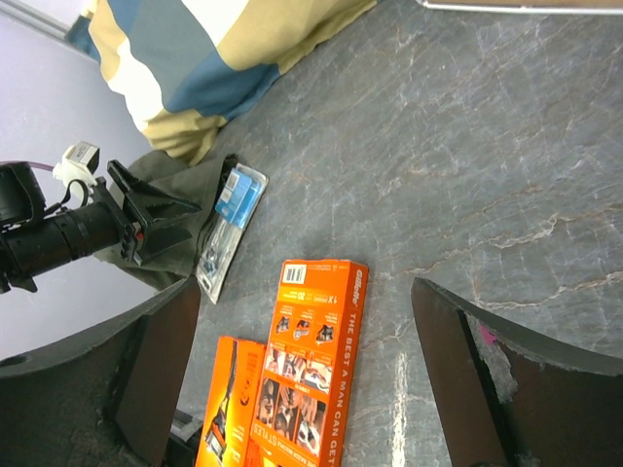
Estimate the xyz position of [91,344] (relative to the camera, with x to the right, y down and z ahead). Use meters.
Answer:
(-0.049, 0.025, 0.084)

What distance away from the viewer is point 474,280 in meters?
0.26

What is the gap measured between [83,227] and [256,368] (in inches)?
9.98

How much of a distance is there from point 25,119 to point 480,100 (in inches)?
33.63

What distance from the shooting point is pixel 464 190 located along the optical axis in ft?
0.92

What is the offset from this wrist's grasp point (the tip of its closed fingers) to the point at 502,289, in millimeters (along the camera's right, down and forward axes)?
(125, 14, 91)

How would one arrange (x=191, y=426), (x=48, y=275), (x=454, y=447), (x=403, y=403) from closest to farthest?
1. (x=454, y=447)
2. (x=403, y=403)
3. (x=191, y=426)
4. (x=48, y=275)

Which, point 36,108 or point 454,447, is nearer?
point 454,447

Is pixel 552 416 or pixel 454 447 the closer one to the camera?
pixel 552 416

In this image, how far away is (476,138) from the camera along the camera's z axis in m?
0.28

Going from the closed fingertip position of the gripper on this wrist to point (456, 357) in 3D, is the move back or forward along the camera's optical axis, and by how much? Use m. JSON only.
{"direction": "back", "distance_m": 0.044}

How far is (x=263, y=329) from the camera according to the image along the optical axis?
17.22 inches

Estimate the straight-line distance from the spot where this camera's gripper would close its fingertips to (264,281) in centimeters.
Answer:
32.1

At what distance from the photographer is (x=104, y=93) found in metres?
0.86

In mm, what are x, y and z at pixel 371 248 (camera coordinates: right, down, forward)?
(55, 13, 339)

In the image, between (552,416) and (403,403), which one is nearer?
(552,416)

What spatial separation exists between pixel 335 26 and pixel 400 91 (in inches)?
6.78

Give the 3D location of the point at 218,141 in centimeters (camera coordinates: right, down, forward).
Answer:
(-17.2, -17.5, 71.6)

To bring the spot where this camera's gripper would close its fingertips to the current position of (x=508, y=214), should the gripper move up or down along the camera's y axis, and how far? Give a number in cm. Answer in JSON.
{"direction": "up", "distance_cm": 3.4}

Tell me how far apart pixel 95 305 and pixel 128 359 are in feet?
2.64

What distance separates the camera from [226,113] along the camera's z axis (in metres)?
0.67

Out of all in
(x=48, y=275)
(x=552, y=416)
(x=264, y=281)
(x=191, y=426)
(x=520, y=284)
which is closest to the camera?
(x=552, y=416)

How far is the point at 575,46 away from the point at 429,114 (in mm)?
110

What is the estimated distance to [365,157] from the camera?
0.38m

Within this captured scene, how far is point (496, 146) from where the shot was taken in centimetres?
27.1

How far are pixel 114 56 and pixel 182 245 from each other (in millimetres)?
380

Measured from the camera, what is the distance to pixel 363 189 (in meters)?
0.37
